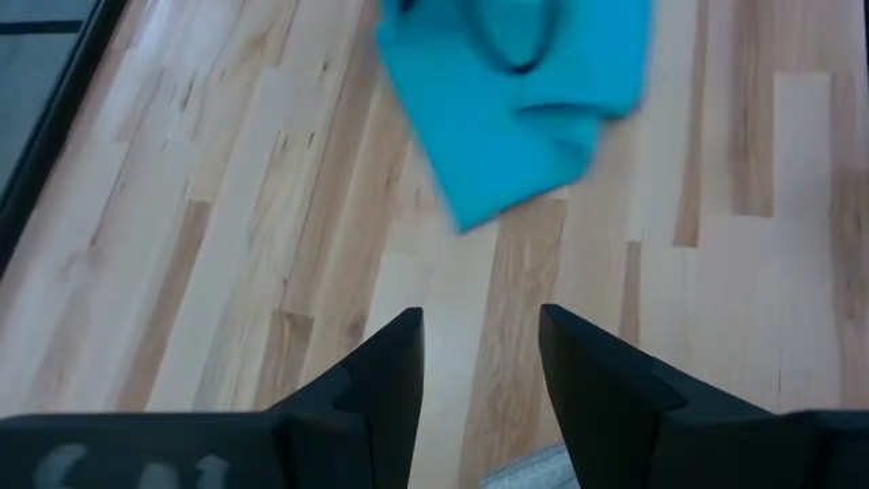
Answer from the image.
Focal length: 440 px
### how far forward must the claw go to be level with the turquoise towel at [505, 124]
Options: 57 cm | 27 cm | 6 cm | 13 cm
27 cm

### Is it a move to the right to line the TCP up with the turquoise towel at [505, 124]?
Options: Yes | No
Yes

### how much up/down does the arm need to go, in the gripper's frame, to face the turquoise towel at [505, 124] straight on
Options: down 3 cm | up 3 cm
up 3 cm

